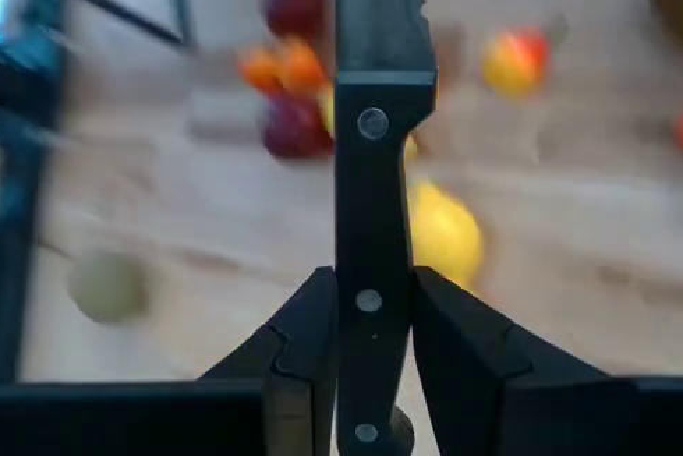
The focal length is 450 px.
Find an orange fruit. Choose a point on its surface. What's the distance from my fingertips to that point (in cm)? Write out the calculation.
Where the fingertips would meet: at (380, 281), depth: about 10.9 cm
Orange fruit: at (258, 63), depth: about 32.5 cm
Ahead = object depth - fingertip depth = 32.5 - 10.9 = 21.6 cm
Right of the fingertips: about -6.7 cm
Down from the fingertips: about -12.0 cm
Total distance = sqrt(ahead^2 + right^2 + down^2) = sqrt(21.6^2 + (-6.7)^2 + (-12.0)^2) = 25.6 cm
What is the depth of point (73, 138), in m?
0.487
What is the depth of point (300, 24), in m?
0.302
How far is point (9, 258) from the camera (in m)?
0.501
